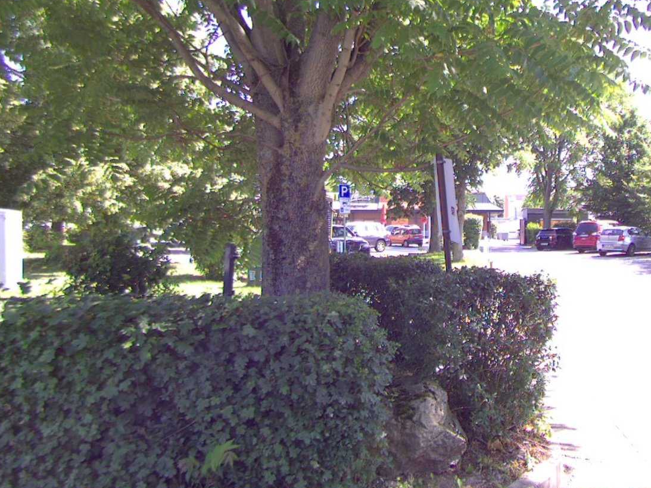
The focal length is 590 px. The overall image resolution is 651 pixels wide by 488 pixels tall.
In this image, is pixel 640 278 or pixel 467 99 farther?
pixel 640 278

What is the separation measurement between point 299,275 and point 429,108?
1626mm

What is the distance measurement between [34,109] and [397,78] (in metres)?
3.05

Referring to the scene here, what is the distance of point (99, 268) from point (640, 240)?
2906 centimetres

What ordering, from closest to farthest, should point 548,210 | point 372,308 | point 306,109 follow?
point 306,109
point 372,308
point 548,210

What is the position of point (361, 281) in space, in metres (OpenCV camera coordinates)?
(0.37, 0.36, 5.94)

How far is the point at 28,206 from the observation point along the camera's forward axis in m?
15.2

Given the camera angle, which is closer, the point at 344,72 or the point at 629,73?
the point at 629,73

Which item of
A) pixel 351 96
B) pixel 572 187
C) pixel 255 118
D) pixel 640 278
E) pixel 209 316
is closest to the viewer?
pixel 255 118

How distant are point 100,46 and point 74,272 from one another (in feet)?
5.39

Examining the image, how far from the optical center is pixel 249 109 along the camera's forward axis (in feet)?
14.8

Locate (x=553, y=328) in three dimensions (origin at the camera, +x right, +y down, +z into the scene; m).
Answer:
(3.53, 1.28, 8.76)

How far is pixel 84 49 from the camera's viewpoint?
4763 millimetres

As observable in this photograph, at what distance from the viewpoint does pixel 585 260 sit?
21610 millimetres

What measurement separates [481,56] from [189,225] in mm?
5390

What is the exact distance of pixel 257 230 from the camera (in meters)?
4.76

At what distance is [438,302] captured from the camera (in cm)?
335

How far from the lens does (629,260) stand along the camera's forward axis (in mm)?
21133

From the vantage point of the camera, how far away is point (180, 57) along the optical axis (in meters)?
4.43

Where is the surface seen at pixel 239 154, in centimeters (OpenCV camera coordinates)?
(-91, -95, 660)

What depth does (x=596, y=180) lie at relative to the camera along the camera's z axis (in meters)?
37.9

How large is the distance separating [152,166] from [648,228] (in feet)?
94.4

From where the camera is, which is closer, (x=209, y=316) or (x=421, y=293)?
(x=421, y=293)
